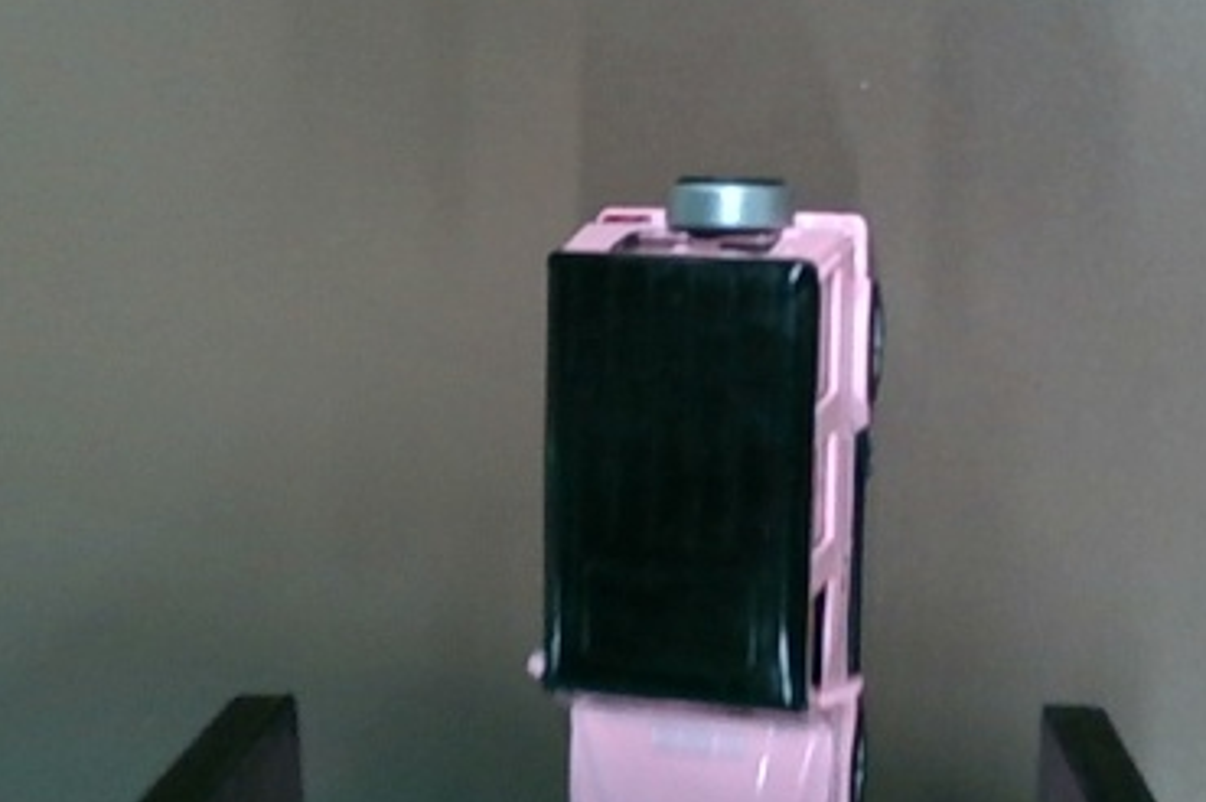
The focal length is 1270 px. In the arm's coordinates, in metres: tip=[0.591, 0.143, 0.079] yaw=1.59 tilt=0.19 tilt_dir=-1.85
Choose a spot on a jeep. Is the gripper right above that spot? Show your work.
Jeep: pixel (699, 578)
Going straight down, the gripper lands at: (720, 662)
Error right in the image ≈ -0.003 m
Error up in the image ≈ 0.012 m
Image right, in the arm's axes = (cos(yaw), sin(yaw)) = (cos(1.59), sin(1.59)) = (-0.019, 1.000)
Image up, in the arm's axes = (-sin(yaw), cos(yaw)) = (-1.000, -0.019)
Move = error right × image right + error up × image up = -0.003 × (-0.019, 1.000) + 0.012 × (-1.000, -0.019) = (-0.012, -0.003) m
Goal = tip + move = (0.591, 0.143) + (-0.012, -0.003) = (0.579, 0.140) m
Length of the move = √((-0.012)² + (-0.003)²) = 0.012 m
Lined up (within 0.02 m)? 0.012 < 0.02, so yes
